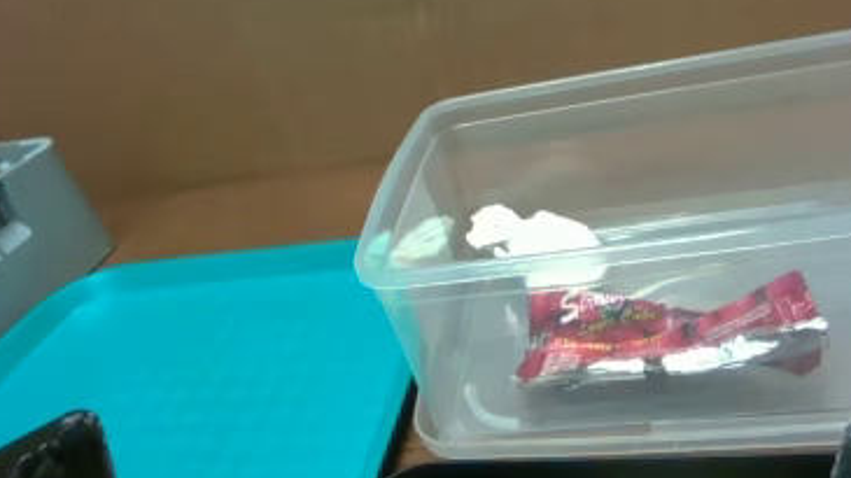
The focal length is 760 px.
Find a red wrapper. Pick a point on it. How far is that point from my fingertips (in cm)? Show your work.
Where the fingertips would meet: at (467, 454), depth ≈ 9.5 cm
Red wrapper: at (607, 339), depth ≈ 31.8 cm
Ahead = object depth − fingertip depth = 31.8 − 9.5 = 22.3 cm
Right of the fingertips ≈ 5.8 cm
Down from the fingertips ≈ 3.4 cm
Distance = √(ahead² + right² + down²) = √(22.3² + 5.8² + 3.4²) = 23.3 cm
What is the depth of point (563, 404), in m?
0.338
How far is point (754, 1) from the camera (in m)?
0.559
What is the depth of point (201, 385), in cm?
42.9
